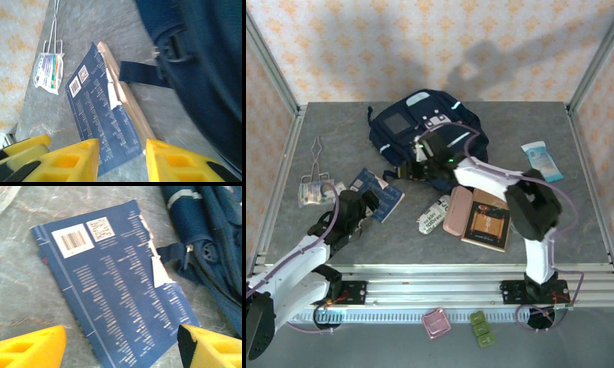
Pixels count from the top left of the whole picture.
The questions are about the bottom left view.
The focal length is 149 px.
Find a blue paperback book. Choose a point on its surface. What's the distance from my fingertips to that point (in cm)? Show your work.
Where the fingertips would meet: at (121, 332), depth ≈ 9.4 cm
Blue paperback book: at (113, 292), depth ≈ 16.1 cm
Ahead = object depth - fingertip depth = 16.1 - 9.4 = 6.7 cm
Right of the fingertips ≈ -0.7 cm
Down from the fingertips ≈ -1.9 cm
Distance = sqrt(ahead^2 + right^2 + down^2) = sqrt(6.7^2 + (-0.7)^2 + (-1.9)^2) = 7.0 cm
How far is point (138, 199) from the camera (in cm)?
23.5
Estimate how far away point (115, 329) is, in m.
0.15
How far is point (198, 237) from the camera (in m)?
0.23
